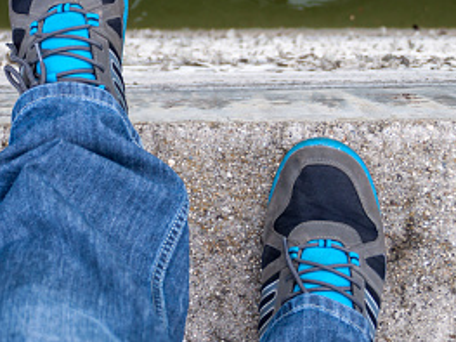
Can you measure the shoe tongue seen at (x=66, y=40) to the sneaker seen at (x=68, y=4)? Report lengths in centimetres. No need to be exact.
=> Around 4 cm, point to point.
